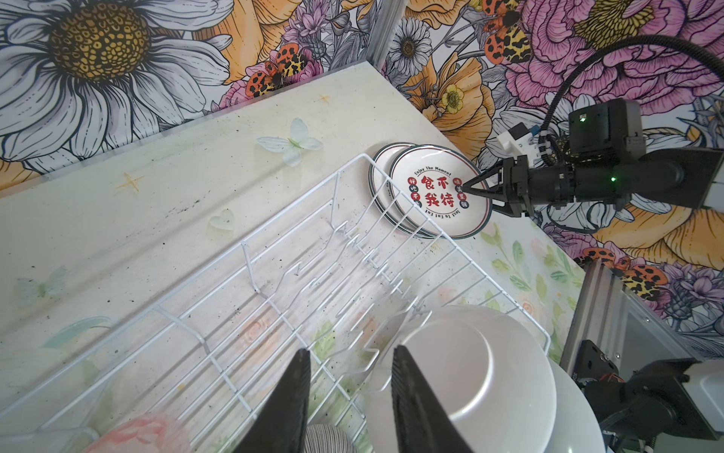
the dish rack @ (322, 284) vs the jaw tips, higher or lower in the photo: higher
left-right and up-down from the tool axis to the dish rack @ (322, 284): 4.1 centimeters to the left and 16.4 centimeters down
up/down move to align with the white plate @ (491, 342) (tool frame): 13.2 centimeters down
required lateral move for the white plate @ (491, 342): right
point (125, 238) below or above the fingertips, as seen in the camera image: above
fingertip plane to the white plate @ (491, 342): 11.4 centimeters
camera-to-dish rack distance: 37.9 centimeters
